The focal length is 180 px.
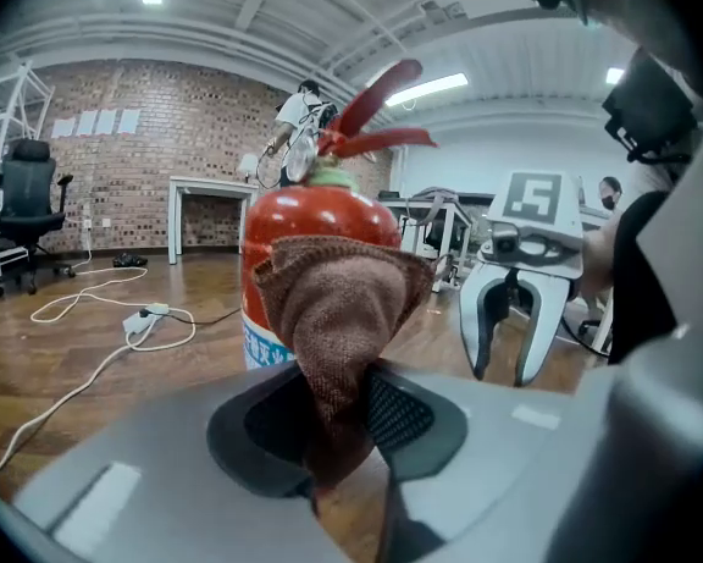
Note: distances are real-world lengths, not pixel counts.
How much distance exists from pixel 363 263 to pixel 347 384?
55 millimetres

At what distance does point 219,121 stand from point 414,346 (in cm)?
263.0

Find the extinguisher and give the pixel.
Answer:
[305, 217]

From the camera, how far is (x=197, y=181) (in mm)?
1054

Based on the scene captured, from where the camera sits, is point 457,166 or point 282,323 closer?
point 282,323

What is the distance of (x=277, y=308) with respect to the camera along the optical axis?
0.082 metres

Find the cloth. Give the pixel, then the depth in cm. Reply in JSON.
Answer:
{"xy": [336, 315], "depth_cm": 7.6}

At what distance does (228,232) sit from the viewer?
5.857 feet

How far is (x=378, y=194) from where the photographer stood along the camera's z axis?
2616 mm

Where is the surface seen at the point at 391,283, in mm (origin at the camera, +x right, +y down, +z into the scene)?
(19, 1, 87)

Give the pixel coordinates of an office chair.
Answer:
[26, 208]

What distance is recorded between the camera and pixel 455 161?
98.70 inches

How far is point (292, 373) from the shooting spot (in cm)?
7.7

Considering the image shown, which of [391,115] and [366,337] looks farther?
[391,115]

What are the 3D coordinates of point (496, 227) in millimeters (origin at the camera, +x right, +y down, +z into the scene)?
(139, -50, 148)

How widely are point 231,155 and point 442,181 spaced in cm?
316.0

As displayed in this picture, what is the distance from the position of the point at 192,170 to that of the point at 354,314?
2351 millimetres

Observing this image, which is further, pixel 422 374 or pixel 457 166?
pixel 457 166

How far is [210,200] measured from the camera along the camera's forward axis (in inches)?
60.51

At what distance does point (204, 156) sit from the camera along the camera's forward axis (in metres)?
1.346
